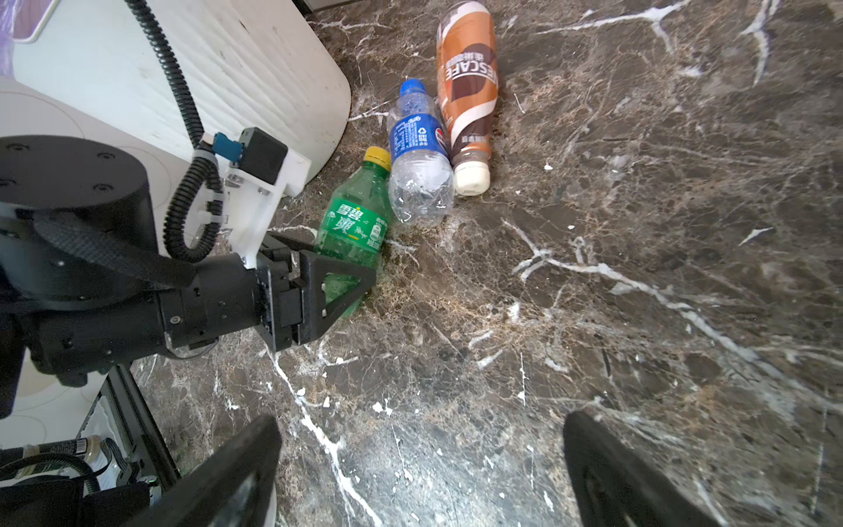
(1) In the photo, does the yellow cap seen at (376, 154) sit to the right or to the left of the fingertips?
Solution: left
(2) Would the gripper's straight-line trajectory pass more than 3 cm from the blue label?
Solution: yes
